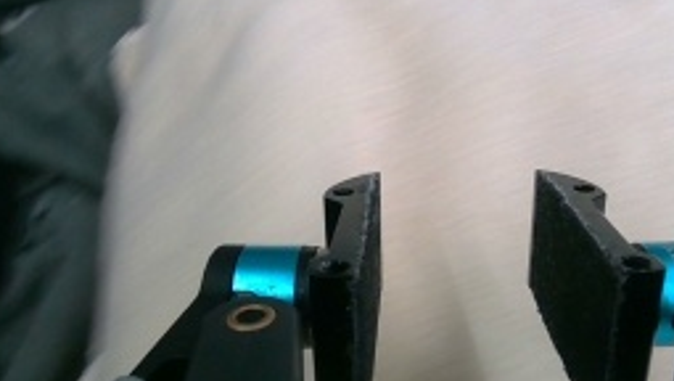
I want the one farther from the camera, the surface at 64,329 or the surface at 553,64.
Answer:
the surface at 64,329
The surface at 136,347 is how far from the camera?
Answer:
approx. 151 millimeters
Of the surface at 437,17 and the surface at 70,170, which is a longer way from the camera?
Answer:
the surface at 70,170
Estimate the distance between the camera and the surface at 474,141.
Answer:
approx. 165 millimeters
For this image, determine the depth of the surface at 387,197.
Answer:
approx. 160 millimeters
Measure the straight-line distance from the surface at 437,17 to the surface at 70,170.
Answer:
approx. 196 millimeters
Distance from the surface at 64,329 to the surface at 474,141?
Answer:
approx. 189 millimeters
